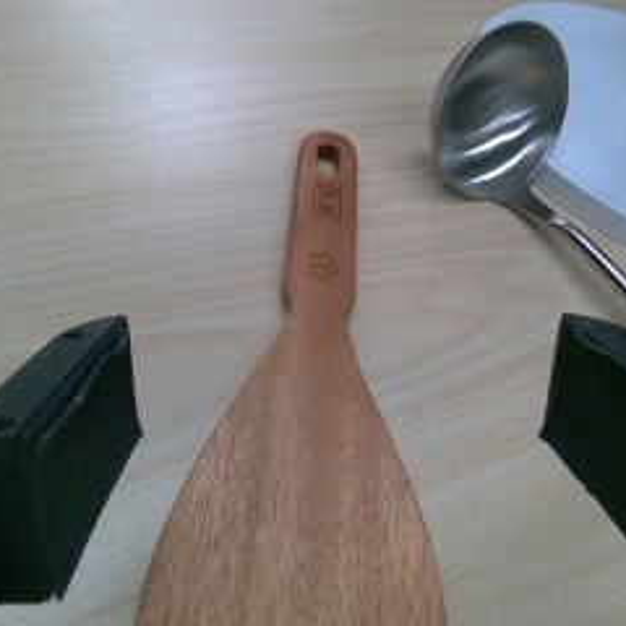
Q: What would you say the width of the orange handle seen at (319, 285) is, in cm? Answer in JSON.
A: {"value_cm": 2}
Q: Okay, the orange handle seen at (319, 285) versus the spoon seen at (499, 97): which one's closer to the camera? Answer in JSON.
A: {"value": "orange handle"}
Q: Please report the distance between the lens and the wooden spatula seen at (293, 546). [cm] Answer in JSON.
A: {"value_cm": 14}
